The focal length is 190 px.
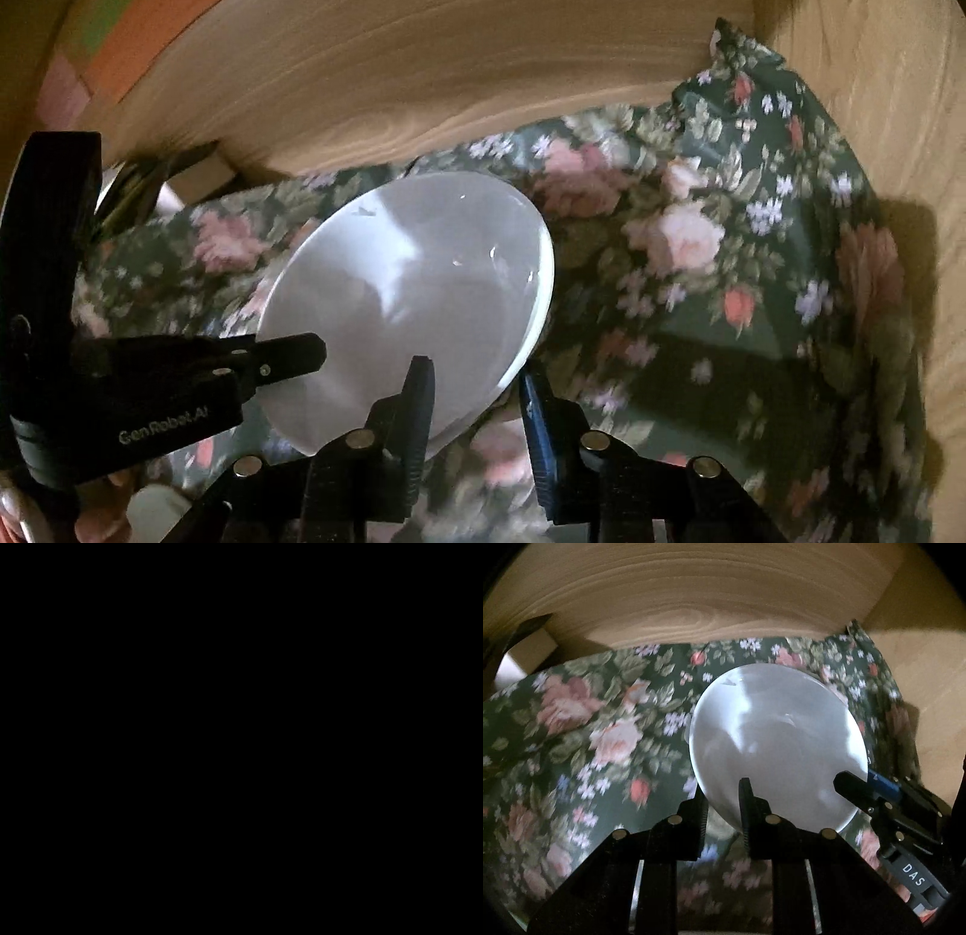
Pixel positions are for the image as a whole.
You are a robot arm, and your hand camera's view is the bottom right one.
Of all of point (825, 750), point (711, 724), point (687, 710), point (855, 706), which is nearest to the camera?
point (711, 724)

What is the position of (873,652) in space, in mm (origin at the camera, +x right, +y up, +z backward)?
(238, 137, -202)

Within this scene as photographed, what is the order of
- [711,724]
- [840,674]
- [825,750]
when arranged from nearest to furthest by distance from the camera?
[711,724] → [825,750] → [840,674]

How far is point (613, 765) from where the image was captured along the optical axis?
5.43 inches

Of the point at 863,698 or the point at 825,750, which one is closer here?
the point at 825,750

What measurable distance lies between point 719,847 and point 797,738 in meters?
0.121

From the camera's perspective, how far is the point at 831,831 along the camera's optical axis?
0.203ft

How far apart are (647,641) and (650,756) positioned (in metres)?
0.130

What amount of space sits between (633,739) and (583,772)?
0.058 meters

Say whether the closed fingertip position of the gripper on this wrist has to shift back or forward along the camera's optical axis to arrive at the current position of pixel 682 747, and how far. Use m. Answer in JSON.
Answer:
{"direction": "forward", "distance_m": 0.029}

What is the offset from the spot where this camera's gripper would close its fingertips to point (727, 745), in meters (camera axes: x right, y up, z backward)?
(0.002, 0.028, -0.018)

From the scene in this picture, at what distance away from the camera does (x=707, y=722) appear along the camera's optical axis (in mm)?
131

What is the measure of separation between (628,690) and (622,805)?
10.7 centimetres

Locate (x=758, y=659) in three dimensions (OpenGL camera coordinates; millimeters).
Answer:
(45, 104, -229)

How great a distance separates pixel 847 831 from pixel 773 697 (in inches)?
6.47

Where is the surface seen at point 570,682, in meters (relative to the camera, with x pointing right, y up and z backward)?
(-0.125, 0.045, -0.106)

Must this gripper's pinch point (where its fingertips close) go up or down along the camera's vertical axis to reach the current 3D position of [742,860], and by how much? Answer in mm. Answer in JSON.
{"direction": "down", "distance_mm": 66}

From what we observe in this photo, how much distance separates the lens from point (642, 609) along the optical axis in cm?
13.7

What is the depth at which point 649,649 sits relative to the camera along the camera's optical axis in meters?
0.157

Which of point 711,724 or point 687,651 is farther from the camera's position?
point 687,651

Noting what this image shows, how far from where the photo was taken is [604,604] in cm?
11.1

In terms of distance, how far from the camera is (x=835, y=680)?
254mm

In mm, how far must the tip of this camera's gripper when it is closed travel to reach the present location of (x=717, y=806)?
30

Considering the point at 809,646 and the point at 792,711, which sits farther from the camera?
the point at 809,646

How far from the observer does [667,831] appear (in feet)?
0.224

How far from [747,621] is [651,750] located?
18.2 cm

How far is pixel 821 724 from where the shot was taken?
15.9 centimetres
